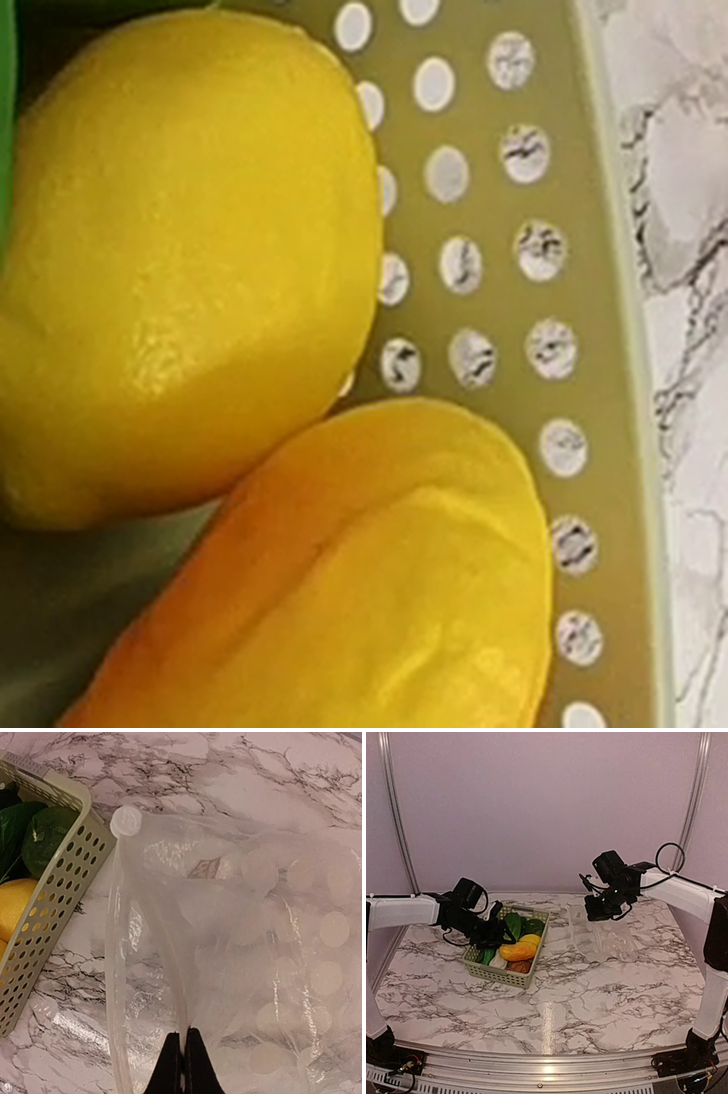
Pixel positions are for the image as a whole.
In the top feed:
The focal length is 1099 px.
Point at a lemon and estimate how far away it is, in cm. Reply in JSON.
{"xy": [171, 261], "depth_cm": 13.6}
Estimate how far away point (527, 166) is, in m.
0.16
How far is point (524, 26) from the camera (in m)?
0.15
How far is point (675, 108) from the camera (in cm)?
31.2
